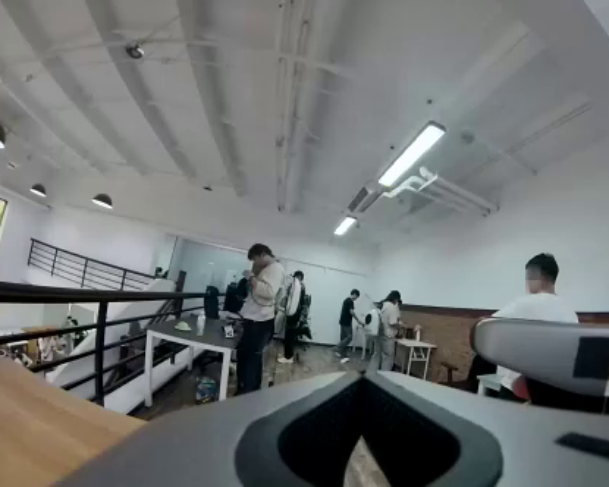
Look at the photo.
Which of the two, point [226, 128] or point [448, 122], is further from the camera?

point [226, 128]

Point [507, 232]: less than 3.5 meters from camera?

Yes.

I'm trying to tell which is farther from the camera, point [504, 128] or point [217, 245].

point [217, 245]

